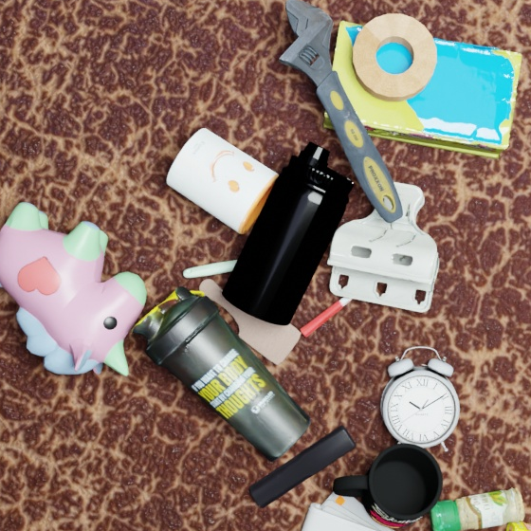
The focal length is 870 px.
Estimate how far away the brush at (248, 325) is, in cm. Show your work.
Edge pixels: (199, 284), (292, 349)
Real size across the view ≈ 13.6 cm
Size in the image = √((292 - 199)² + (349 - 284)²) = 113 px
Depth = focal length × real size / size in the image = 870 × 13.6 / 113 = 104.7 cm
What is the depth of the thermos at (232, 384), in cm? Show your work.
Edge pixels: (156, 305), (295, 443)
Real size across the view ≈ 22.7 cm
Size in the image = √((295 - 156)² + (443 - 305)²) = 196 px
Depth = focal length × real size / size in the image = 870 × 22.7 / 196 = 100.8 cm
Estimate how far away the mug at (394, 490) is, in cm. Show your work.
Edge pixels: (340, 495), (421, 447)
Real size across the view ≈ 10.8 cm
Size in the image = √((421 - 340)² + (495 - 447)²) = 94 px
Depth = focal length × real size / size in the image = 870 × 10.8 / 94 = 100.0 cm
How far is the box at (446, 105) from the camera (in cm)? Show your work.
Edge pixels: (333, 65), (516, 98)
Real size across the view ≈ 22.0 cm
Size in the image = √((516 - 333)² + (98 - 65)²) = 186 px
Depth = focal length × real size / size in the image = 870 × 22.0 / 186 = 102.9 cm
